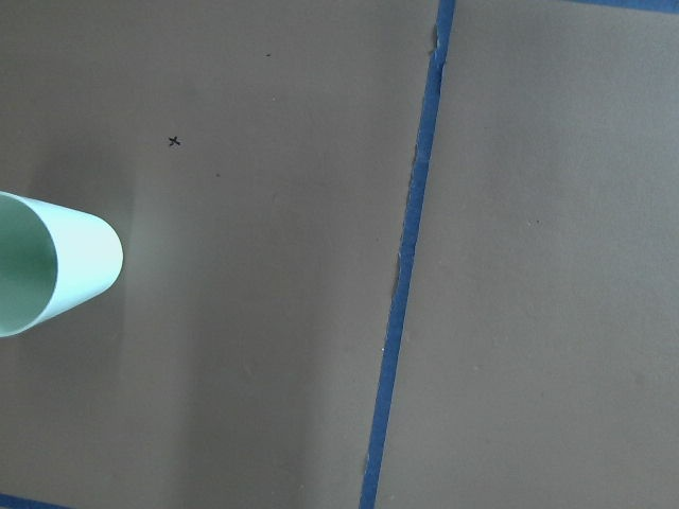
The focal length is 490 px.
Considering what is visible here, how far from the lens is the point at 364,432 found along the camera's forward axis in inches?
12.93

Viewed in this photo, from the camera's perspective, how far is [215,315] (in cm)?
33.2

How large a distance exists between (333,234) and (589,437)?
21.2 centimetres

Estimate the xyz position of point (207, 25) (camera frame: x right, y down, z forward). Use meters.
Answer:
(-0.088, -0.149, 0.322)

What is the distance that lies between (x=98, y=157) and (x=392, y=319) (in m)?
0.23

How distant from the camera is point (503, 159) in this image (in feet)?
1.02

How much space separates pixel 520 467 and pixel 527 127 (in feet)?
0.72

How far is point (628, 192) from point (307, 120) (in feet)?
0.68

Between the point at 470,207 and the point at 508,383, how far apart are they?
0.385 ft

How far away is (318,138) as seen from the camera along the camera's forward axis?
0.32m

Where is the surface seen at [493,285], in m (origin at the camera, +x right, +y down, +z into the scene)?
(0.099, 0.021, 0.317)

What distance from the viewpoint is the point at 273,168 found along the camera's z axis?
324 mm

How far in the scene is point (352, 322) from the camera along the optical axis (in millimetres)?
325

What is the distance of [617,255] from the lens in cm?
31.0

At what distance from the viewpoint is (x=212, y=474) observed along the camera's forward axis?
33.8 centimetres

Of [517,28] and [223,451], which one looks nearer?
[517,28]

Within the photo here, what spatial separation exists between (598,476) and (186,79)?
37.6 centimetres

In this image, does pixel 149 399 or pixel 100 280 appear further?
pixel 149 399

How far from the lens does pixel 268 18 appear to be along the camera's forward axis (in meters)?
0.32

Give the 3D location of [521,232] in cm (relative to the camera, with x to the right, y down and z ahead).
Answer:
(11.5, -1.3, 31.4)
